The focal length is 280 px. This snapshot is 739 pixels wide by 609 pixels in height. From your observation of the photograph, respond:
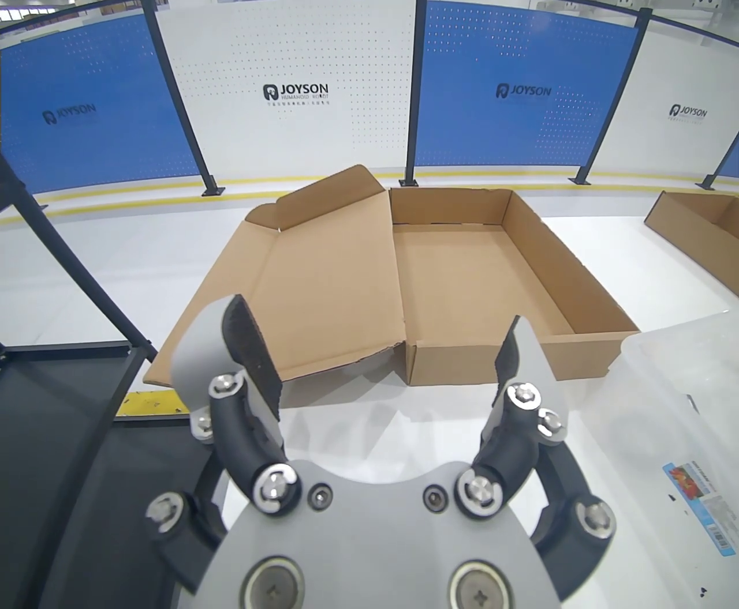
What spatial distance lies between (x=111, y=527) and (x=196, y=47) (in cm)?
216.4

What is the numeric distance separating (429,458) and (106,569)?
781 millimetres

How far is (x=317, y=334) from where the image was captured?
10.53 inches

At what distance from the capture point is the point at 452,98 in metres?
1.738

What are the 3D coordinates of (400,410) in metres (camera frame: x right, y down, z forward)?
(0.029, 0.096, 0.254)

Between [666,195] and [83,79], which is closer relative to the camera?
[666,195]

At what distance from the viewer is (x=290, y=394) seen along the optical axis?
10.60 inches

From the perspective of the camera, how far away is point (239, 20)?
135.8 cm

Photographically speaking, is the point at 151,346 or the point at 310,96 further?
the point at 310,96

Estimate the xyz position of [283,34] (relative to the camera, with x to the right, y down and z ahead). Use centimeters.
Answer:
(-47.2, -149.2, 142.2)

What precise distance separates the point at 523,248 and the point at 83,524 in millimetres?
1079

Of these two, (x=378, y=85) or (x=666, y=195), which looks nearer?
(x=666, y=195)

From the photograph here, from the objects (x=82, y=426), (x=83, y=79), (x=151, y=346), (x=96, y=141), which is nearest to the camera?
(x=82, y=426)

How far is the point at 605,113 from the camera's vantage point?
1806 mm

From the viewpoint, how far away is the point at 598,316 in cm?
28.6

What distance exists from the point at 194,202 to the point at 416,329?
2.047 meters

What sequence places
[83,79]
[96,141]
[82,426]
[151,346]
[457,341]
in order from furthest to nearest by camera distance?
[96,141], [83,79], [151,346], [82,426], [457,341]

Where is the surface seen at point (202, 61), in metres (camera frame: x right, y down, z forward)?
(-0.952, -1.396, 1.468)

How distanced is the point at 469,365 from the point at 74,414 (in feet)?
2.016

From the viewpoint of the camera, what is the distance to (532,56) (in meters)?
1.574

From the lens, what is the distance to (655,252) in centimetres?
44.4

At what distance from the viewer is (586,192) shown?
2.050 m

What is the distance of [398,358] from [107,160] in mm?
2585
